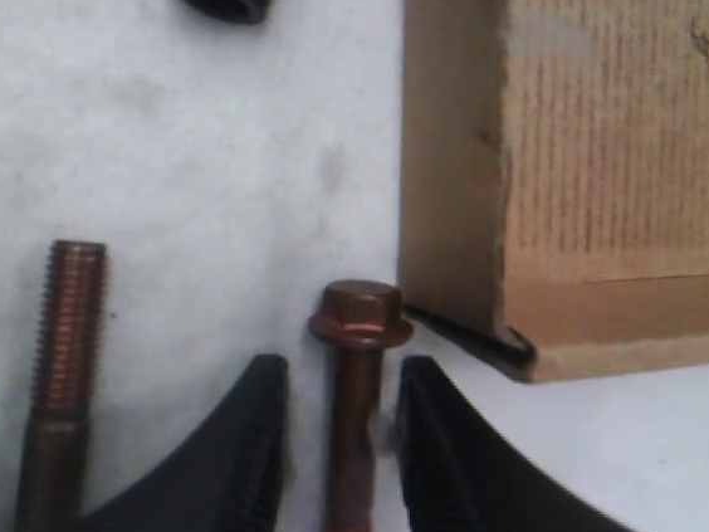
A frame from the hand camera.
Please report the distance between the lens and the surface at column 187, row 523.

2.6 inches.

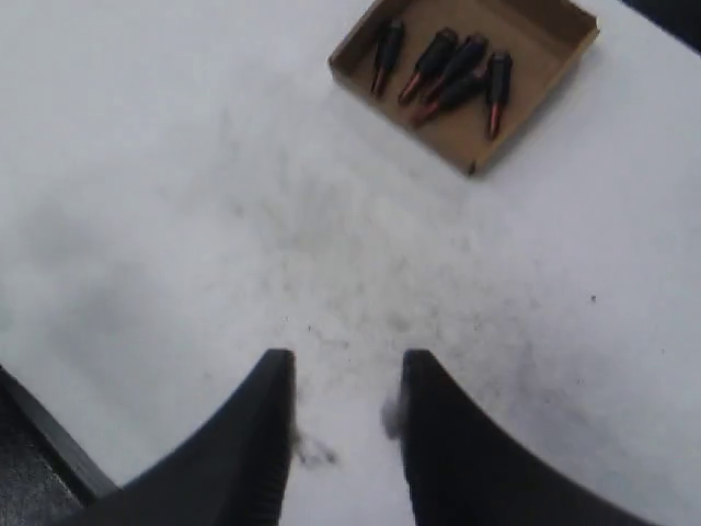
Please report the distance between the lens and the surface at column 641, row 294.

17.7 inches.

